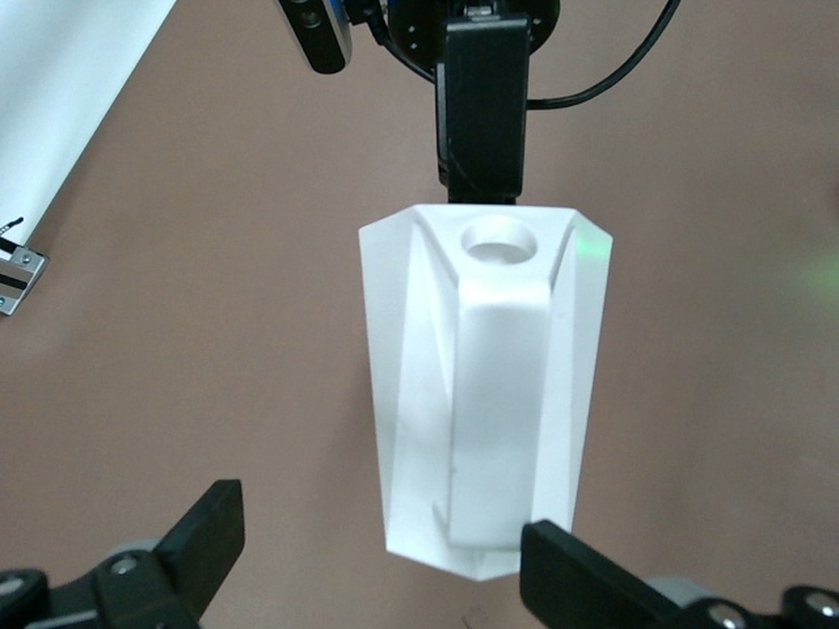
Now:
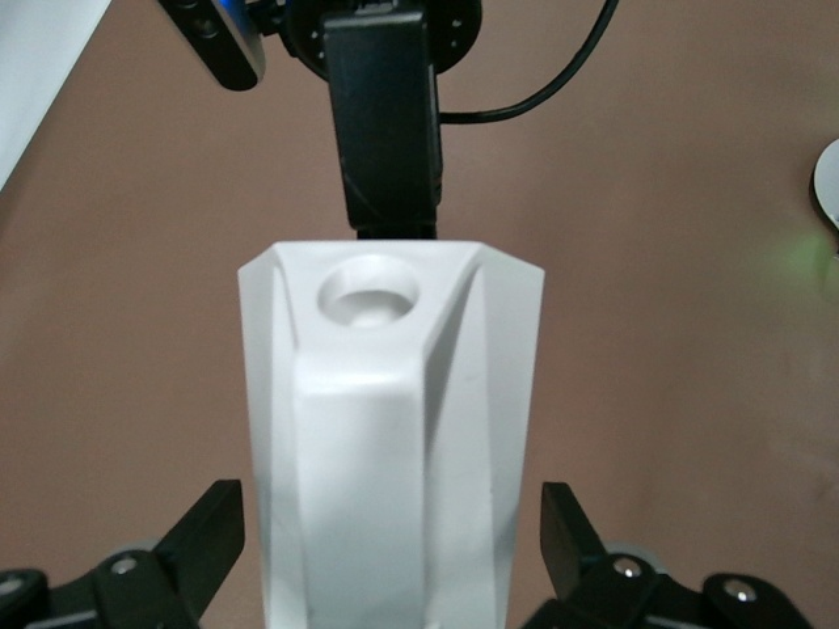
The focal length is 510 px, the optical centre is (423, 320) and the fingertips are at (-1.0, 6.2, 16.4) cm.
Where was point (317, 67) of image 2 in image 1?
[407, 57]
